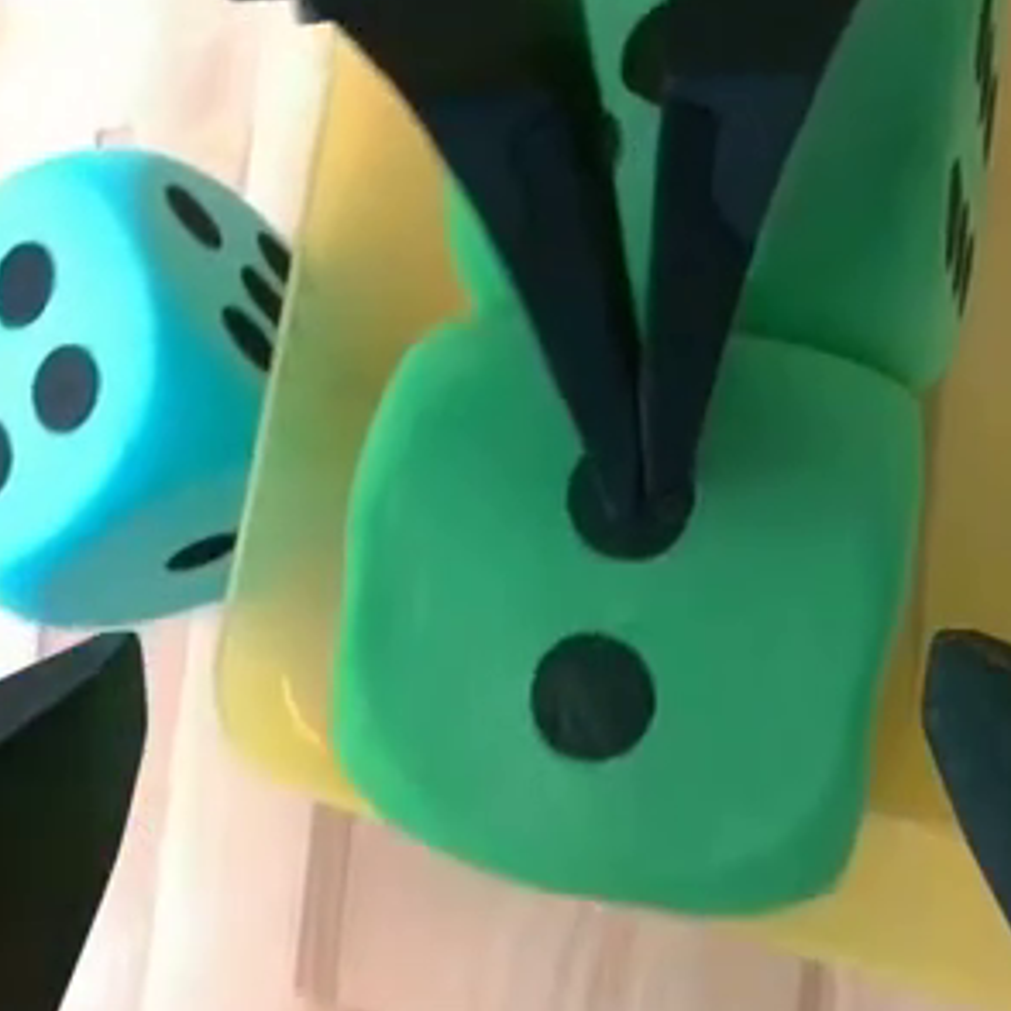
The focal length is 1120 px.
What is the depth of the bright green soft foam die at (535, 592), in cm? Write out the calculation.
Real size ≈ 7.3 cm
Endpoints: (348, 560), (880, 653)
Apparent size = √((880 - 348)² + (653 - 560)²) = 540 px
Depth = focal length × real size / apparent size = 1120 × 7.3 / 540 = 15.1 cm
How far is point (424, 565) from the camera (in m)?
0.158
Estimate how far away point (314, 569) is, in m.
0.203
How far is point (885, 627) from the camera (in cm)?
14.0
